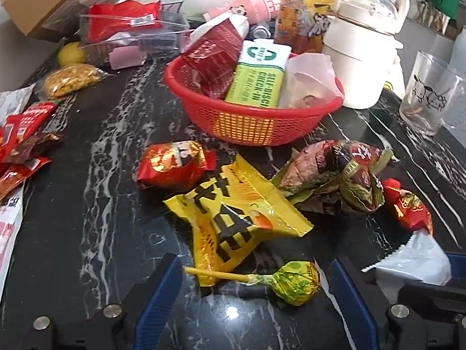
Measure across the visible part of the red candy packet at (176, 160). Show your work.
True size: about 3.5 cm
Edge pixels: (174, 190), (178, 142)
Size in pixels = sqrt((178 - 174)^2 + (190 - 142)^2) = 48 px
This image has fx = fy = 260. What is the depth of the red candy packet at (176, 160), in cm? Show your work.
Distance from the camera = focal length * true size / size in pixels = 260 * 3.5 / 48 = 19.0 cm
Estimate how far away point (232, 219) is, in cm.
14.5
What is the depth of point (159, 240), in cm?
16.8
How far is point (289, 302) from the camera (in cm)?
14.3
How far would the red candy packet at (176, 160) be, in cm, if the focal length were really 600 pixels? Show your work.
Distance from the camera = focal length * true size / size in pixels = 600 * 3.5 / 48 = 43.8 cm
